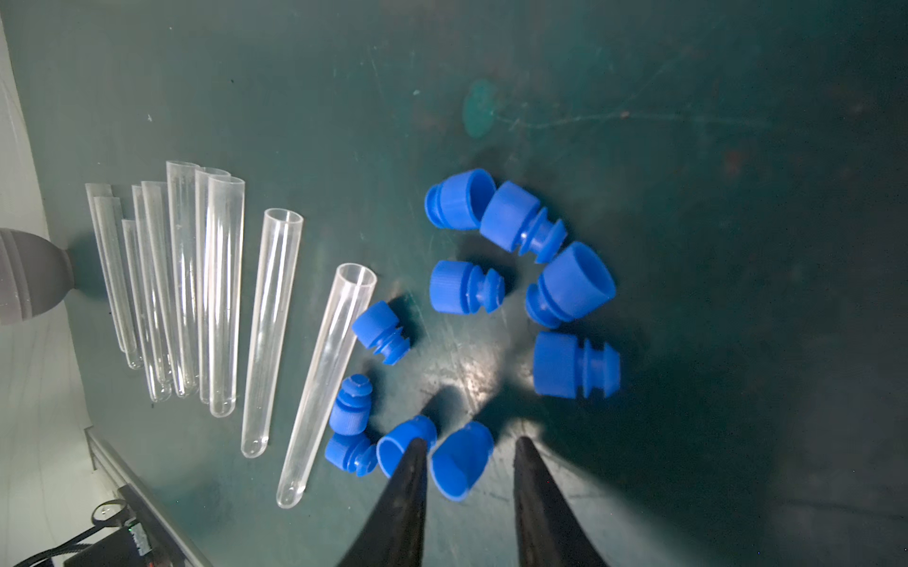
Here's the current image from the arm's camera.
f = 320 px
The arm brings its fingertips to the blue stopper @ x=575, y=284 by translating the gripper 2.6 cm right, 5.2 cm up and 0.6 cm forward.
